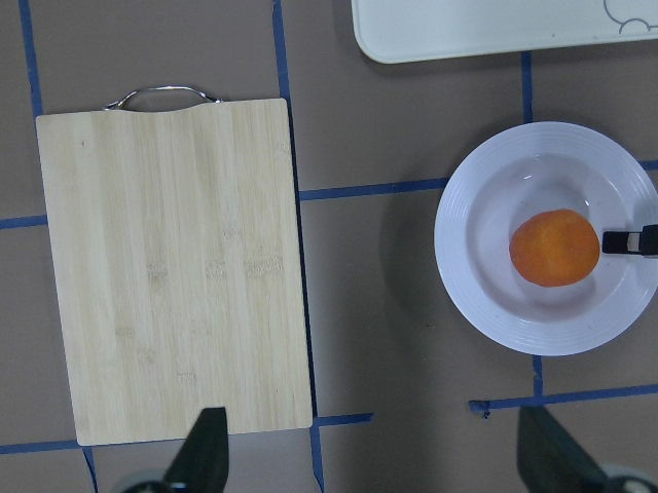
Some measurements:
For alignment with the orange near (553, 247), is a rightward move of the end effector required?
yes
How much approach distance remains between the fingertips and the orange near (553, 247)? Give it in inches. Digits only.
11.0
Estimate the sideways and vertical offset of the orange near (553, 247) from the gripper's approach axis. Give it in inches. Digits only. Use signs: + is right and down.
(7.4, -1.1)
